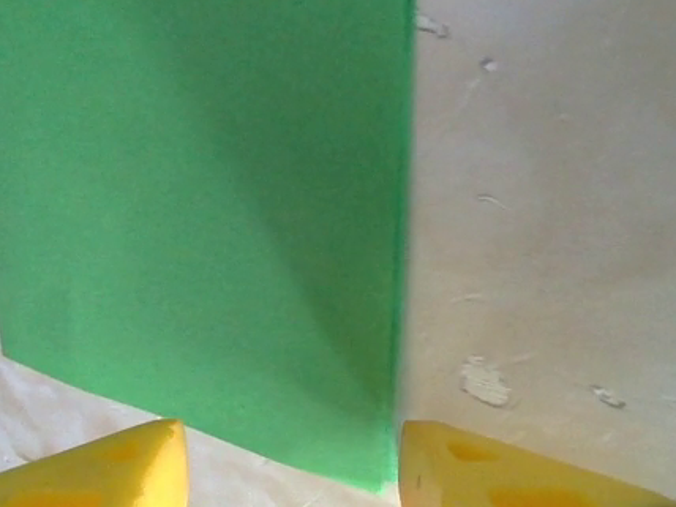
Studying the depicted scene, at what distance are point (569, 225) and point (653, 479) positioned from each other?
37mm

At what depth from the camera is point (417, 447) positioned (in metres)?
0.09

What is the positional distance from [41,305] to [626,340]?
0.380 ft

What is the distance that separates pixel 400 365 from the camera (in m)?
0.10

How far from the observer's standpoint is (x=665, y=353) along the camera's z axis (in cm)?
8.2

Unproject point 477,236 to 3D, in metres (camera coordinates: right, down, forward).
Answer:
(0.019, -0.002, 0.087)

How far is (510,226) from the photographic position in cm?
8.5

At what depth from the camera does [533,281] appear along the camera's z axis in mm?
86

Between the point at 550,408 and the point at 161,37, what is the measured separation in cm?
8.2

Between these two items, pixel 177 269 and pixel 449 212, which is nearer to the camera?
pixel 449 212

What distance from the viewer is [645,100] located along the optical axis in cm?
7.3

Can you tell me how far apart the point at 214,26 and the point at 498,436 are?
0.08m

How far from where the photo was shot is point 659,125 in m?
0.07

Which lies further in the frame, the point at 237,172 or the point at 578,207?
the point at 237,172

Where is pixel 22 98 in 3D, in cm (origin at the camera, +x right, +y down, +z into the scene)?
(-6.3, -3.1, 11.7)

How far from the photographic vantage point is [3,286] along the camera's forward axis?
14.0 centimetres

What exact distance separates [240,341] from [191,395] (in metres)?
0.02

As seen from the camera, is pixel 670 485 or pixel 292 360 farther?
pixel 292 360

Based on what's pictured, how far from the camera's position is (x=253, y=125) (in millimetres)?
96

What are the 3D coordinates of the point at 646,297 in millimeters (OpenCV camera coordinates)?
(38, 5, 81)

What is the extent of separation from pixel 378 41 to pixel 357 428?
2.48 inches
